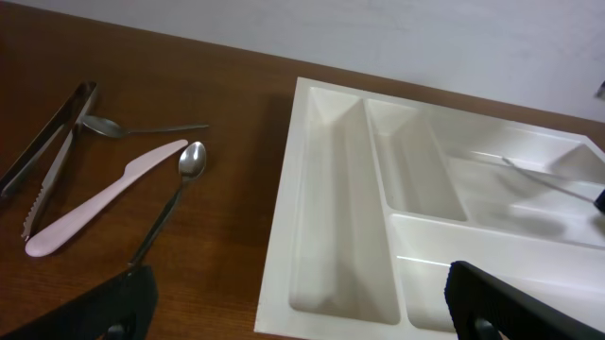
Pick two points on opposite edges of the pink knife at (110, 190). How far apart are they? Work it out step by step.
Physical size ≈ 16.2 cm
Opposite edges: (29, 254), (177, 140)
Size in the image = √((177 − 29)² + (254 − 140)²) = 187 px
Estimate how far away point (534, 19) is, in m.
0.531
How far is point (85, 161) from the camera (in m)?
0.301
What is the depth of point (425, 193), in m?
0.337
